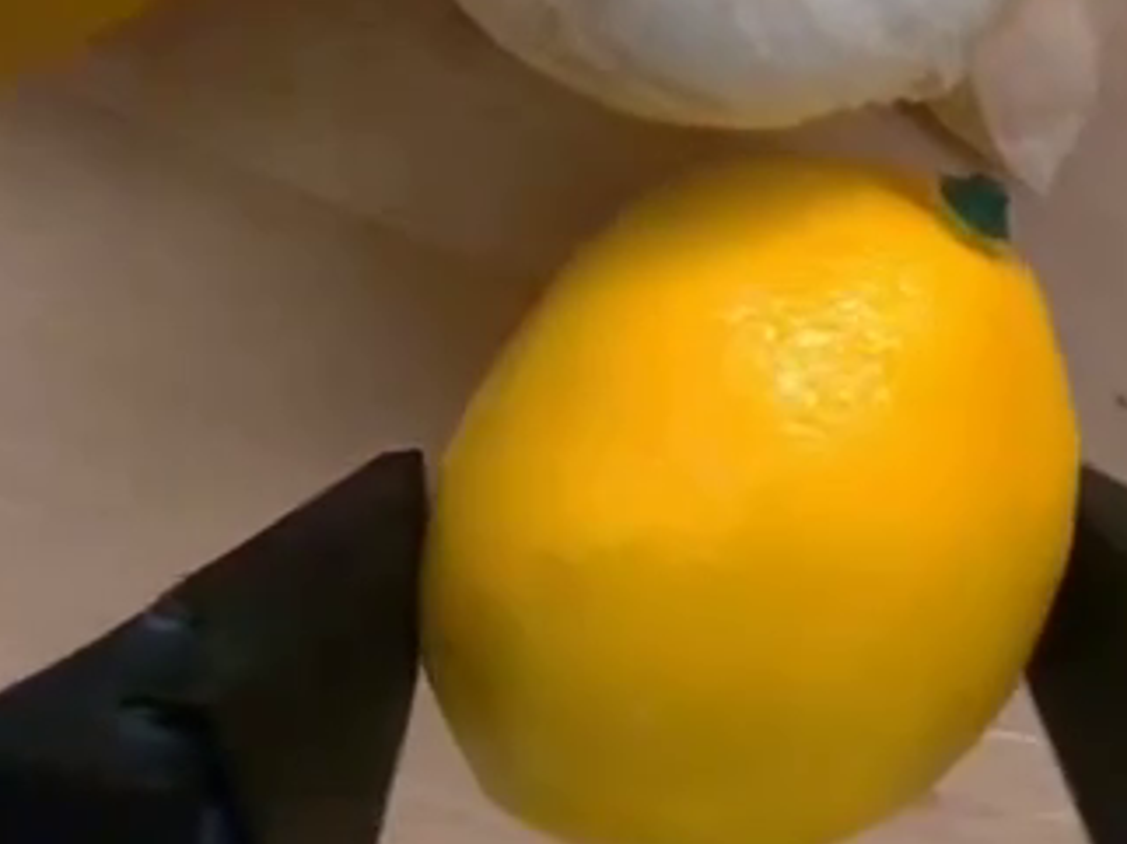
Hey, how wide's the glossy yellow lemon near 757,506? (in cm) approximately 4.7 cm
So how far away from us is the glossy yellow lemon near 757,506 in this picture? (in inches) approximately 3.1 in
